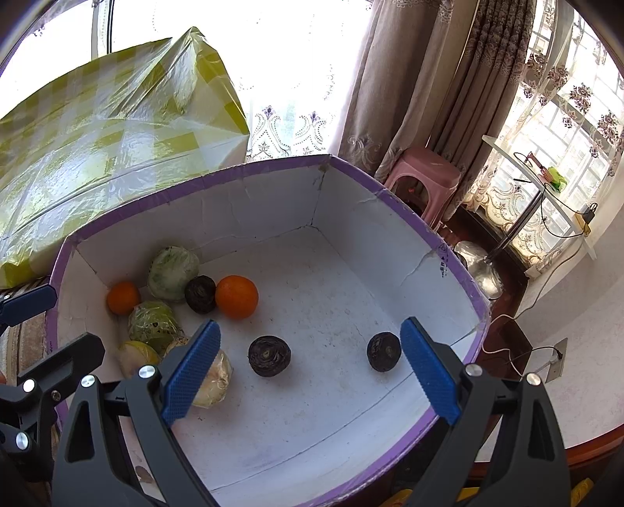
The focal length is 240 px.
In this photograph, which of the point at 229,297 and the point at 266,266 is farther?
the point at 266,266

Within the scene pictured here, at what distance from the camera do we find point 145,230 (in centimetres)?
19.5

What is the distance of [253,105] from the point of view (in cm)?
81.6

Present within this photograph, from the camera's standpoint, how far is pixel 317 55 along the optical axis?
692mm

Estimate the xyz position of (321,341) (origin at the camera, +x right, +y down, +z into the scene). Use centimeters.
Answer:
(1.1, 8.8, 24.2)

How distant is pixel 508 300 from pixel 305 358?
1.512 m

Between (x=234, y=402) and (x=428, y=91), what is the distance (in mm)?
1039

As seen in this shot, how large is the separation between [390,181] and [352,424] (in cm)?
103.9

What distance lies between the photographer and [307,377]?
21.6cm

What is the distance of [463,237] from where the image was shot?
134.4 centimetres

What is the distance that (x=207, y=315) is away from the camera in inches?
9.29

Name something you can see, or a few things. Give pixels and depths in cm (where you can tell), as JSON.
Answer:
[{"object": "pink stool", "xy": [424, 175], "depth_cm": 88.8}, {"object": "small side table", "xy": [542, 183]}]

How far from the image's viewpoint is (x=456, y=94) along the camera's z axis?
0.906m

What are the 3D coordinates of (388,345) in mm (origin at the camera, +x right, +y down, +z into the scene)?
(77, 87, 217)

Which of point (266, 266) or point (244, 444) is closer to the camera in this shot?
point (244, 444)

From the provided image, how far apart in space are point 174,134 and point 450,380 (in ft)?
1.217

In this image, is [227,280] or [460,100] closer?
[227,280]

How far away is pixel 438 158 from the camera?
3.190ft
